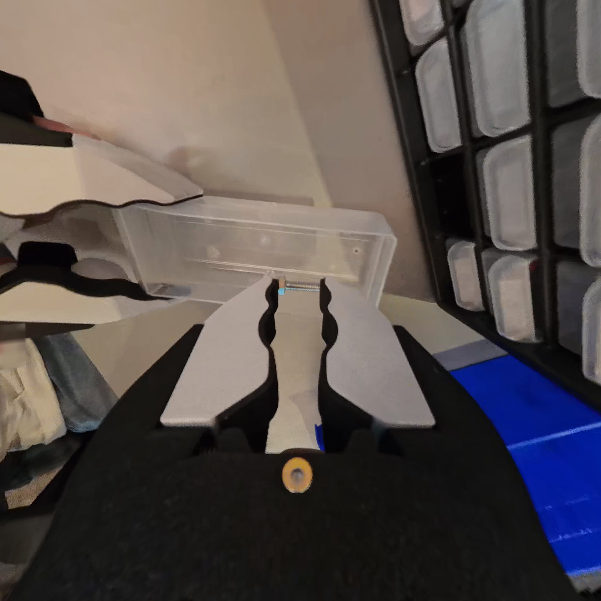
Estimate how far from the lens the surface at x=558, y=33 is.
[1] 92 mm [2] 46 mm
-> 1
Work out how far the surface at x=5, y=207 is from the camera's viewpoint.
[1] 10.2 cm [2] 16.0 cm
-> 1
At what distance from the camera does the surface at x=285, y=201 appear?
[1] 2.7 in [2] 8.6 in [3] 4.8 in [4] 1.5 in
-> 2
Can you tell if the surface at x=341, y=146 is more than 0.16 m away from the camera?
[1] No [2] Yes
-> 2
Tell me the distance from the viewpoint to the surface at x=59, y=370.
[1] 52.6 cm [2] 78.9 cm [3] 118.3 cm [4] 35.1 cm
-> 4
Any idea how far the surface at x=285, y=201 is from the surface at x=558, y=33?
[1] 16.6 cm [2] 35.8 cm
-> 1
